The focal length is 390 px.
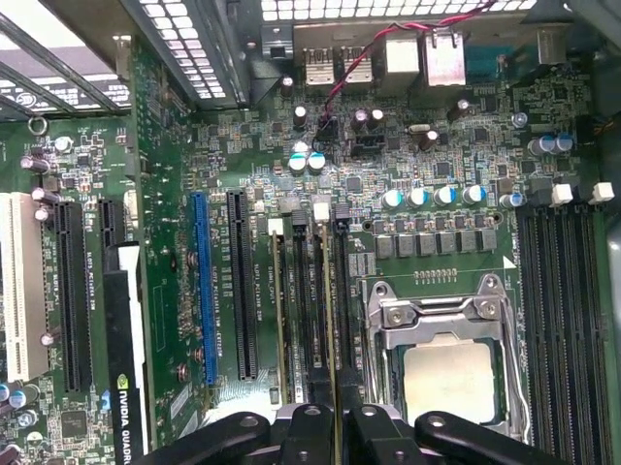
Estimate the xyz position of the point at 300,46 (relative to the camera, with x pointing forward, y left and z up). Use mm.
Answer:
(170, 4, 85)

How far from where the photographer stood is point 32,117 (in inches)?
7.30

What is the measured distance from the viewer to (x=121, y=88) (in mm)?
191

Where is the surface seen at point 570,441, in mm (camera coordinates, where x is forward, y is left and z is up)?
(190, -130, -102)

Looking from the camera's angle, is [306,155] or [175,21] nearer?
[175,21]

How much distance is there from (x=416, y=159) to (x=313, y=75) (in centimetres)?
6.6

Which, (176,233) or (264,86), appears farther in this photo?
(264,86)

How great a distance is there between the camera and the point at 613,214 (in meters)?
0.193

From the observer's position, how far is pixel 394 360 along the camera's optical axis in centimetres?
18.7

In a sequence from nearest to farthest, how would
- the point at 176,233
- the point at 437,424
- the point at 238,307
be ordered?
the point at 437,424 < the point at 176,233 < the point at 238,307

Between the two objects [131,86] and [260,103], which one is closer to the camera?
[131,86]

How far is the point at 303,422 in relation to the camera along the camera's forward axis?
109mm

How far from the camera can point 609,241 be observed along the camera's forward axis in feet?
0.645

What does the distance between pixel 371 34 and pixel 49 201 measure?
168mm

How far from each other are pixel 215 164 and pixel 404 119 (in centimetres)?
9.8

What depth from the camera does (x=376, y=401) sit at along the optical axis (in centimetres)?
18.7

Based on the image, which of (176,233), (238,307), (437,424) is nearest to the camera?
(437,424)

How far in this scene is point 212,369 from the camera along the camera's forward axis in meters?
0.182

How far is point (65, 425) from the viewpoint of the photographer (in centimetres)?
18.4

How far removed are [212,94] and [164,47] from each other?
0.044m

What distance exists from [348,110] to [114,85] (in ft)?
0.389

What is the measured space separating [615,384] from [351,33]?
215 mm

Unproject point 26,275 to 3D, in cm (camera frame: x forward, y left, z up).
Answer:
(17.4, 13.0, -1.8)
